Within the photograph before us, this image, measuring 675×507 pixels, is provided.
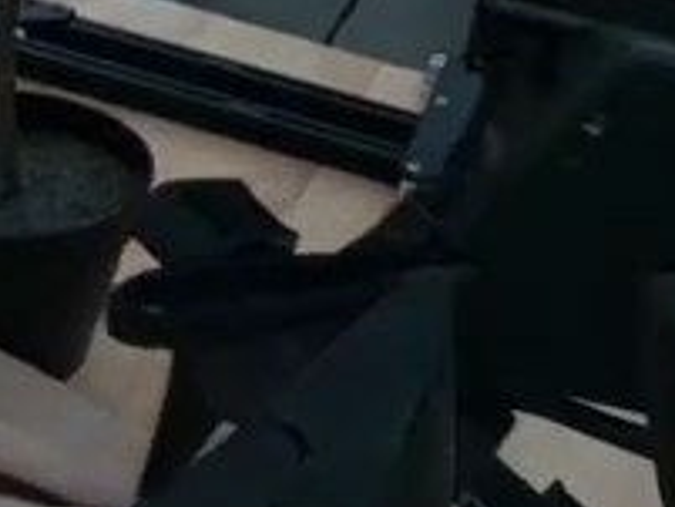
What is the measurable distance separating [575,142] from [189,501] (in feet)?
0.539

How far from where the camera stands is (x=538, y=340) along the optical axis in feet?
0.753

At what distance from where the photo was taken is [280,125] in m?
0.710

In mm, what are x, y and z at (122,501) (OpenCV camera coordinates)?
(-76, 88, 411)

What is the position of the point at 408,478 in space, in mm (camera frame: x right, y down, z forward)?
(5, 15, 74)

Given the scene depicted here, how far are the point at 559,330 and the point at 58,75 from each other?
1.871 feet

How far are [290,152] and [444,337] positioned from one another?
2.057 ft

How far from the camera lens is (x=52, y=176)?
484mm

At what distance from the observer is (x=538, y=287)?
226 millimetres

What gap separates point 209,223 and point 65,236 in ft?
0.374

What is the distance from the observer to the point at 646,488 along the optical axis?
51.1cm

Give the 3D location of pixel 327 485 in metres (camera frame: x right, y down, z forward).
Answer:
(0.000, 0.014, 0.066)

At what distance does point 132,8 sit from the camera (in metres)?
0.839

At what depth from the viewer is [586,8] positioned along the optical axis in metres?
0.265

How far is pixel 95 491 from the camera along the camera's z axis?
1.338ft

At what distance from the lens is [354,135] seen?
0.717 metres
